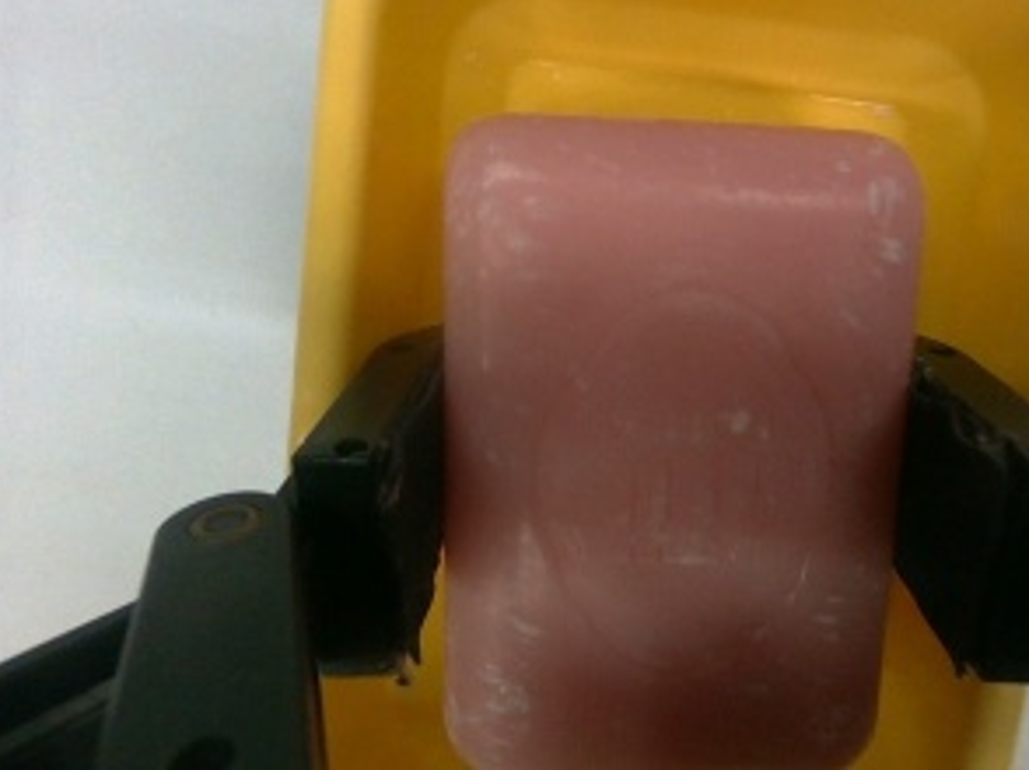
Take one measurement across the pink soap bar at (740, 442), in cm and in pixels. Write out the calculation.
Real size ≈ 4.6 cm
Edge pixels: (449, 442), (901, 442)
Apparent size = 901 − 449 = 452 px
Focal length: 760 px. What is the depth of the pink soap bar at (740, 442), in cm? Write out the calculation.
Distance = focal length × real size ÷ apparent size = 760 × 4.6 ÷ 452 = 7.7 cm
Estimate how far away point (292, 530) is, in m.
0.064
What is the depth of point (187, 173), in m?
0.123
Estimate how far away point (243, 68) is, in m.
0.121
